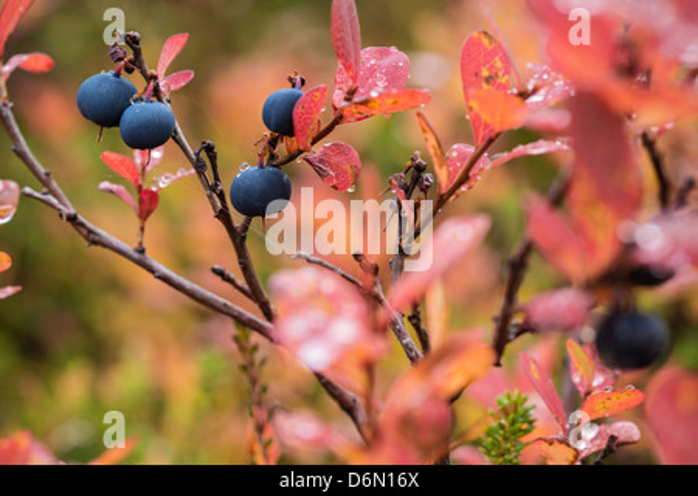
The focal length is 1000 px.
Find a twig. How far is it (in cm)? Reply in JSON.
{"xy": [211, 191], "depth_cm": 15.4}
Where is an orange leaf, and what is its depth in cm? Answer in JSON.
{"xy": [483, 76], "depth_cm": 13.9}
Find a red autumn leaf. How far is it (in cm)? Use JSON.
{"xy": [602, 163], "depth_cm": 11.2}
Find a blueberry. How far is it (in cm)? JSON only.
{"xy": [630, 340], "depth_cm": 12.5}
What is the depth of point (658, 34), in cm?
11.0
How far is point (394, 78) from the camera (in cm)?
15.2
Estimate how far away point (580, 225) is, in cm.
11.4
